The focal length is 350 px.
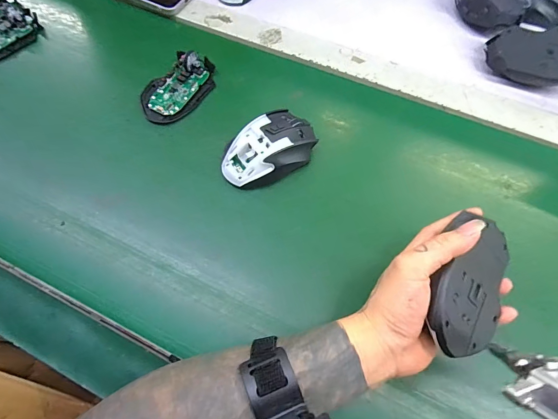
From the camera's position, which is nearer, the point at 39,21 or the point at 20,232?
the point at 20,232

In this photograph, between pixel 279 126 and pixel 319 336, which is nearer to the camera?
pixel 319 336

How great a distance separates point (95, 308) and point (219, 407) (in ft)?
0.569

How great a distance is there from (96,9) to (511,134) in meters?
0.615

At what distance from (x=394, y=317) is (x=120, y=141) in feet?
1.184

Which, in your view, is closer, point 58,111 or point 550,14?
point 58,111

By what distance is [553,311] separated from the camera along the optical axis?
35.7 cm

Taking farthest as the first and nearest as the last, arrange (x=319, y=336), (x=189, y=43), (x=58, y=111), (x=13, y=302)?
(x=189, y=43) > (x=58, y=111) > (x=13, y=302) > (x=319, y=336)

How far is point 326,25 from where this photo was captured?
1.694 ft

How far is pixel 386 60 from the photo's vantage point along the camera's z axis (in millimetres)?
490

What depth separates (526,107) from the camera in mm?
465

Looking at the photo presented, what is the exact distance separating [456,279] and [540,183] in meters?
0.248

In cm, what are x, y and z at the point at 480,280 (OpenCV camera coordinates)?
(15.9, 5.6, 28.5)

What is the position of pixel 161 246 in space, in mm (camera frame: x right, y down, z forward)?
(-127, 40, 362)

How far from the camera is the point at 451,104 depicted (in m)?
0.461

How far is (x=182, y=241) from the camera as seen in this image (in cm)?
36.6

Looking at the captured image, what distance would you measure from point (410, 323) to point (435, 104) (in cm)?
31.9

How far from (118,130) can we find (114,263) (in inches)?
6.82

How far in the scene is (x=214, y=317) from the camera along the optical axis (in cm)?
33.1

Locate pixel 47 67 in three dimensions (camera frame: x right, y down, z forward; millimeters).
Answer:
(-319, -195, 452)

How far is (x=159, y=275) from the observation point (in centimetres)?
34.6

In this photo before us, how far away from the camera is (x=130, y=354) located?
30.8cm

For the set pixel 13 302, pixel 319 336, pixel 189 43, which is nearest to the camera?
pixel 319 336
